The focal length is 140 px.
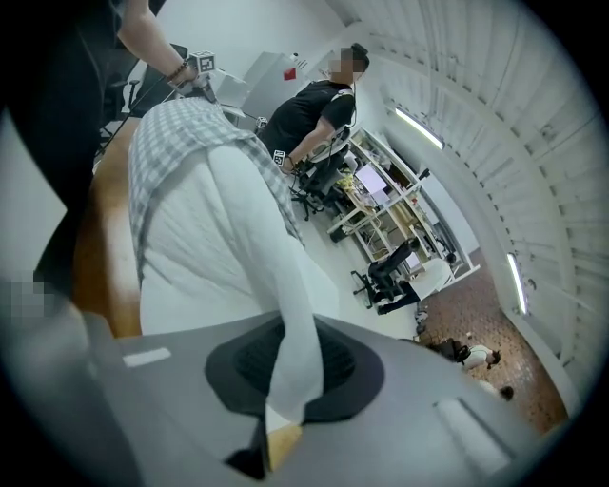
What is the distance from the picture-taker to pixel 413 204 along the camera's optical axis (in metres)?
2.541

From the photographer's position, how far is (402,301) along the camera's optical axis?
213.4 centimetres

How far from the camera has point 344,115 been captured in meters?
0.723

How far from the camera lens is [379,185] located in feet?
8.362

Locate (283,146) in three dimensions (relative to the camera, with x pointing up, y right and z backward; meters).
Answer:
(0.674, -0.172, -0.895)

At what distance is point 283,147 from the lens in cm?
90.2

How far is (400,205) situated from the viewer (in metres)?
2.640

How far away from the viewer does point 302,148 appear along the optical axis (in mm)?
847

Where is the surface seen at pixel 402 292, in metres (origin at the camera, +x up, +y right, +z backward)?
(-0.751, 1.415, -1.850)

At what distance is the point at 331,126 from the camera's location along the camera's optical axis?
0.768 meters

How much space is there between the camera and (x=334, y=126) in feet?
2.540
